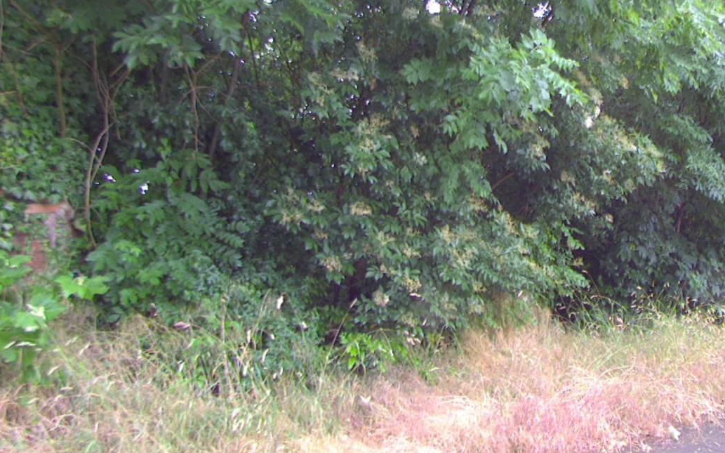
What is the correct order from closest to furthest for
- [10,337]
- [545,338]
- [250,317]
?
[10,337] → [250,317] → [545,338]

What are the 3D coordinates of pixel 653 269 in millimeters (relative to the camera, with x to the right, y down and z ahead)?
(3481, 492, 7951)

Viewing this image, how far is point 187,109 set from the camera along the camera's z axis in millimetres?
5102

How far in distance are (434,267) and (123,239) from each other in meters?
1.95

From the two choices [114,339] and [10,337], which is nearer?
[10,337]

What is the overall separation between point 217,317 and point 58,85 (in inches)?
62.3

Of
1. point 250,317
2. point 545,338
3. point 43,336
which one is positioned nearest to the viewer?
point 43,336

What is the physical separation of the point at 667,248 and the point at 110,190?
626 cm

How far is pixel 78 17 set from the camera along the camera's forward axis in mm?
3949

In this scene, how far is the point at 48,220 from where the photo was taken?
4.30 metres

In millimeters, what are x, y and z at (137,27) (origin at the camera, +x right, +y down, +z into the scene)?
(-1128, -980, 3740)

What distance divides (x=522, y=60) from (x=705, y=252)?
6385 mm

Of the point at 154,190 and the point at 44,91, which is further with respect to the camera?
the point at 154,190

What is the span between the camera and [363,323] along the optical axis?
17.5 feet

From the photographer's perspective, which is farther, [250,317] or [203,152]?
[203,152]

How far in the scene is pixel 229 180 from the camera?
5346 millimetres

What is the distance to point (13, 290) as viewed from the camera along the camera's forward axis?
3900 mm

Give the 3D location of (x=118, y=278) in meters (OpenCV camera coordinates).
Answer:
(-1.42, 0.30, 4.33)

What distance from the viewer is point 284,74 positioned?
4908mm

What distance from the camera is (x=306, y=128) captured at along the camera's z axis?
5.08m

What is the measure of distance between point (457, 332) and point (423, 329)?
32cm

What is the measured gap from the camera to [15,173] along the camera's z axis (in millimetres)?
4170

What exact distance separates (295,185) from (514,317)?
2.39 meters
